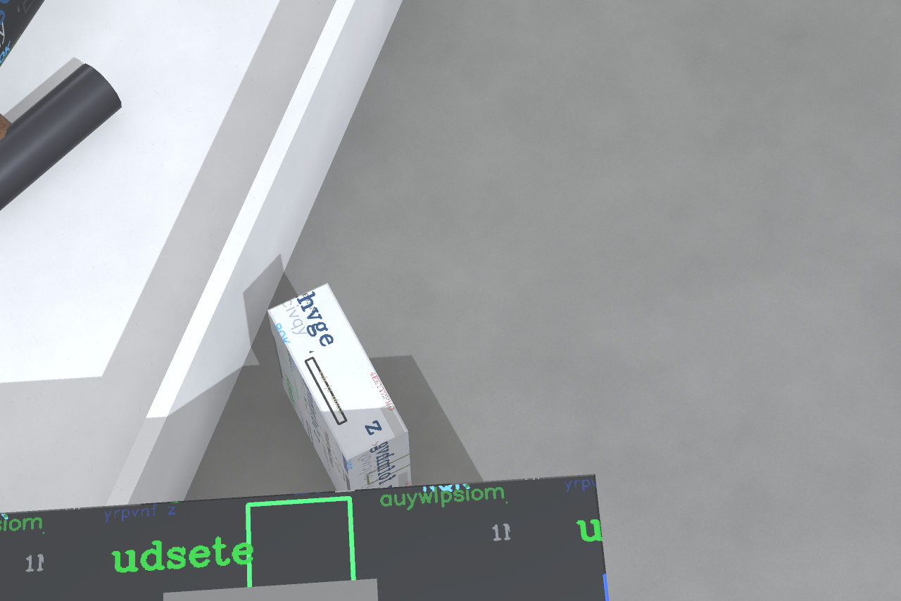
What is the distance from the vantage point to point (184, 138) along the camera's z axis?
855mm

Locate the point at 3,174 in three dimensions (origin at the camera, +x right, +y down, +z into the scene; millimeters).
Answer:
(-202, -57, 820)

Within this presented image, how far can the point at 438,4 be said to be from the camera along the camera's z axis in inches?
35.13

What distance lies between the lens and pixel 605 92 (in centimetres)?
87.0

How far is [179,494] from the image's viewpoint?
30.34 inches

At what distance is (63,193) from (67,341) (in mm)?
76

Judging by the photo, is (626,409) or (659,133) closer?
(626,409)

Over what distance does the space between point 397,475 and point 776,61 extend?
0.960 ft

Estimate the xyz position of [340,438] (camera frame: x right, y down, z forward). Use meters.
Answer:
(-0.043, 0.054, 0.704)

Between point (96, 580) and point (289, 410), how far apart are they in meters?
0.226

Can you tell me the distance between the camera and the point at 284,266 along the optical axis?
2.712 feet

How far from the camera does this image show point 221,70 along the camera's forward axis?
0.872m

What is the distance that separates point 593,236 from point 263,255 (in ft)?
0.511

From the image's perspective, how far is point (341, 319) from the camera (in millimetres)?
727

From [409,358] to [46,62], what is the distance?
0.235 metres

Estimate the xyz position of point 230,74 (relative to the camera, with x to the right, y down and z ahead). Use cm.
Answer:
(-10.6, -10.9, 87.1)

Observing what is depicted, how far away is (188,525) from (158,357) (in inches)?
8.97

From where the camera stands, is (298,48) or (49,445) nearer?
(49,445)

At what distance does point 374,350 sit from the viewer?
0.811 m

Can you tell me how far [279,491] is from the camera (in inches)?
30.77

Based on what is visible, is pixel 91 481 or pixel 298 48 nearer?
pixel 91 481
